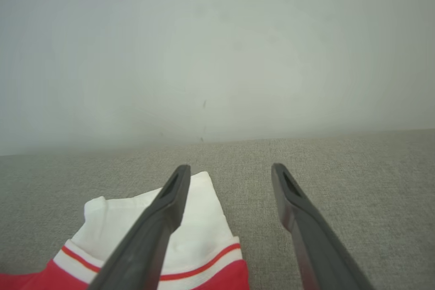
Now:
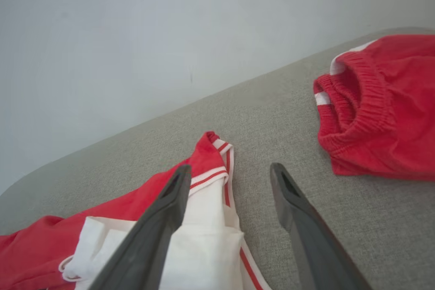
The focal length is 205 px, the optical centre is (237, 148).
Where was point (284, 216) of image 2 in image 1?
on the gripper
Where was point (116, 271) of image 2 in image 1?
on the gripper
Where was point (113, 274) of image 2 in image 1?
on the gripper
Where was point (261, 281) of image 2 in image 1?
out of view
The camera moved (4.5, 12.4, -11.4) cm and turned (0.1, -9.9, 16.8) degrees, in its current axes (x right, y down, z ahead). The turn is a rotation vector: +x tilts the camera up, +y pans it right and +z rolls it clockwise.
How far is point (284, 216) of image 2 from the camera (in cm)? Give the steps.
In image 1: it moves with the camera, so can't triangulate
Estimated depth ~ 8.2 cm
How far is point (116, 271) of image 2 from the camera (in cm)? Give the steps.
In image 1: it moves with the camera, so can't triangulate
Estimated depth ~ 5.6 cm
